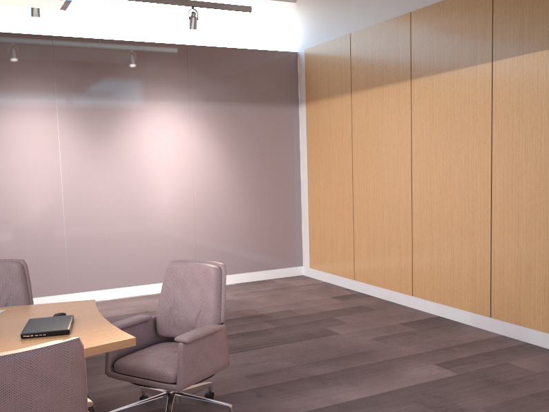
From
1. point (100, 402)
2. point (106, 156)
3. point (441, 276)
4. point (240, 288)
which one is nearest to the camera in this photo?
point (100, 402)

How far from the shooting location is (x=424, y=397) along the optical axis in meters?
4.01

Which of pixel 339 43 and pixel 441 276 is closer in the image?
pixel 441 276

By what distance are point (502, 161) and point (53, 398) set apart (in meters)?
4.25

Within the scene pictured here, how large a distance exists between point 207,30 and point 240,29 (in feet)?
1.54

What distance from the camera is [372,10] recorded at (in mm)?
6811

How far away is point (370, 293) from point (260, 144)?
8.10 ft

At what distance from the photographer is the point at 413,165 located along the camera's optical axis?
631 cm

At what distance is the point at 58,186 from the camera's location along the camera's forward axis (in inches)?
278

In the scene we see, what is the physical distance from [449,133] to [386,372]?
2463 millimetres

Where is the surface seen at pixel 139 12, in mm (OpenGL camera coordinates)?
(-1662, 2376, -7707)

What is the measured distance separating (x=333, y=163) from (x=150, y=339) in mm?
4242

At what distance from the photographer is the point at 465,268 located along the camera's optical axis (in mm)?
5717

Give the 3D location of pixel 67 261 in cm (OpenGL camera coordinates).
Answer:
(-239, -64, -713)

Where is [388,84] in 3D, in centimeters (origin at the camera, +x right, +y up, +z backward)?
(122, 130, -662)

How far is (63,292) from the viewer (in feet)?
23.4

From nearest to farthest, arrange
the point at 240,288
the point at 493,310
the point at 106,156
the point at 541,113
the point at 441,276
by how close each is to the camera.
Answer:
the point at 541,113 < the point at 493,310 < the point at 441,276 < the point at 106,156 < the point at 240,288

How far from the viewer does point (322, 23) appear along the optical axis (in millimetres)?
7762

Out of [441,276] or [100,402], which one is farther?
[441,276]

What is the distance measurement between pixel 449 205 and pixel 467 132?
2.36 ft

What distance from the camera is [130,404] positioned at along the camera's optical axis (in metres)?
4.08

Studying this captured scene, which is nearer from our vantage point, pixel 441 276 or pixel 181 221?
pixel 441 276

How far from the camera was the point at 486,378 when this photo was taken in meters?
4.31
